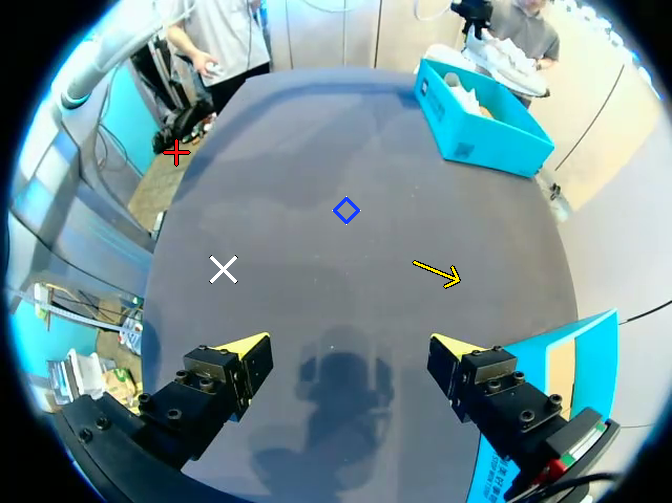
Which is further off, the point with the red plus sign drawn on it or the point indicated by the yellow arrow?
point with the red plus sign drawn on it

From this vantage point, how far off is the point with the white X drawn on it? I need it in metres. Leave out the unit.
0.334

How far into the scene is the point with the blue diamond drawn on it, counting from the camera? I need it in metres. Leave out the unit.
0.380

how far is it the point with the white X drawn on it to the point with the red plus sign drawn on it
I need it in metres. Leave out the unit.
2.292

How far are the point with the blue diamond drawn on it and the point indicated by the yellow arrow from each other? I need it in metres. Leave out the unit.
0.226

